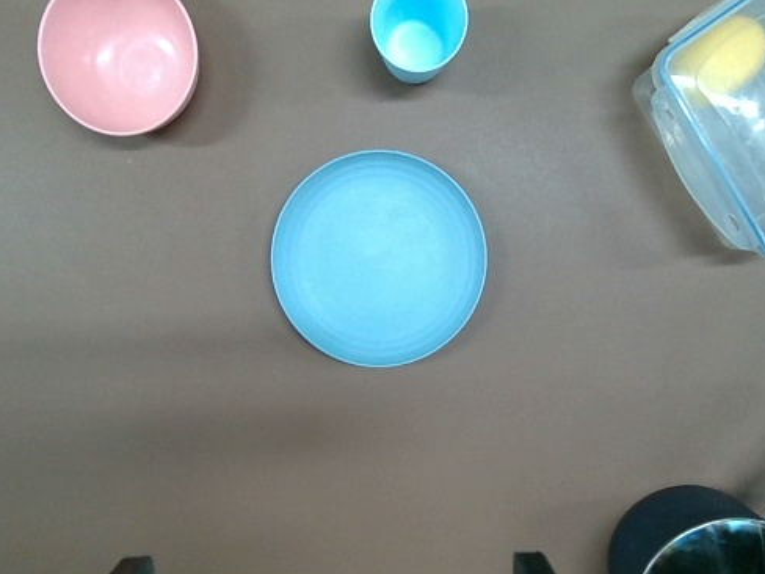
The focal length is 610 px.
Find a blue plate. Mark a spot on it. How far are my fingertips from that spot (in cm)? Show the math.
Where the fingertips would meet: at (337, 562), depth ≈ 16.4 cm
Blue plate: at (378, 240), depth ≈ 57.5 cm
Forward = object depth - fingertip depth = 57.5 - 16.4 = 41.1 cm
Right of the fingertips ≈ 1.2 cm
Down from the fingertips ≈ -15.5 cm
Straight-line distance = √(forward² + right² + down²) = √(41.1² + 1.2² + (-15.5)²) = 43.9 cm
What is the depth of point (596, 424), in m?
0.603
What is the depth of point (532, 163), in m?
0.567
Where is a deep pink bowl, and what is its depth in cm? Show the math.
Position in the image: (116, 33)
Opposite edges: (38, 50), (196, 50)
Size in pixels = 196 - 38 = 158 px
Physical size ≈ 13.2 cm
Distance = focal length × physical size / size in pixels = 610 × 13.2 / 158 = 51.0 cm
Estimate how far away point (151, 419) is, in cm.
61.1
